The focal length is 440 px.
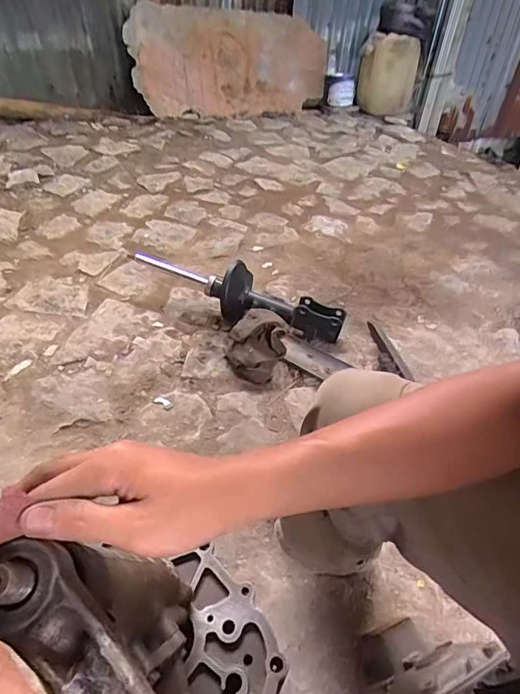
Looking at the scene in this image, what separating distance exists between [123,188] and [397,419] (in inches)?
64.56

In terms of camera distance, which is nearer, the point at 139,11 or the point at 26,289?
the point at 26,289

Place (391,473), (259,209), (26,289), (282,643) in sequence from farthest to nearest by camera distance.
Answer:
(259,209) → (26,289) → (282,643) → (391,473)

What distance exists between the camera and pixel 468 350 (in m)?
1.168

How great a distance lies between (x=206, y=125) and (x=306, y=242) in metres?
0.968

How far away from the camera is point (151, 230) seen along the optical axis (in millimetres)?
1467

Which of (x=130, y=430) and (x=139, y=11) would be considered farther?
(x=139, y=11)

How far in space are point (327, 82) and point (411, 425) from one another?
2.447 m

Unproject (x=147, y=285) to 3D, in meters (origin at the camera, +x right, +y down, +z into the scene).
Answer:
(-0.332, -0.182, 1.293)

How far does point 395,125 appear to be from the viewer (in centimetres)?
231.7

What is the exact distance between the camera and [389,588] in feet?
2.416

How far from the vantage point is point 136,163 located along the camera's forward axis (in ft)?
5.888

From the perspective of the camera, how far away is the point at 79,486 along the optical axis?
0.236 metres

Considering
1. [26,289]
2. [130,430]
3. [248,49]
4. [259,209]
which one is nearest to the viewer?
[130,430]

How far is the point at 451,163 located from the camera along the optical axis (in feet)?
6.844

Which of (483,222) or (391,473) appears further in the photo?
(483,222)

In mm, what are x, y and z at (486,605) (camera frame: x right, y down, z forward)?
(190, 217, 366)

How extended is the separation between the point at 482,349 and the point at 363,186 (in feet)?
3.131

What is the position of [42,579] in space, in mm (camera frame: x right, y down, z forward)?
(-116, 124, 234)

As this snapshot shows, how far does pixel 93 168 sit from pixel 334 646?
5.789 ft

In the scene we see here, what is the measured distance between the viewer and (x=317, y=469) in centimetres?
27.7

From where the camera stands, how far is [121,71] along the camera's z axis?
201.6 cm

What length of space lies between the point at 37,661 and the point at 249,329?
834mm
